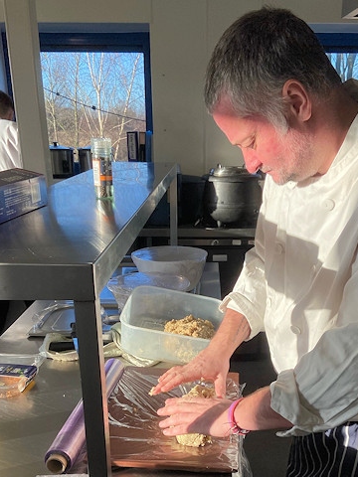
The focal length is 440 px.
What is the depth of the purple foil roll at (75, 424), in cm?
82.3
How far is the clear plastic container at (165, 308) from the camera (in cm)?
137.9
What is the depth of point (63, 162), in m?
3.22
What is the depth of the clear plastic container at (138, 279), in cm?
166.0
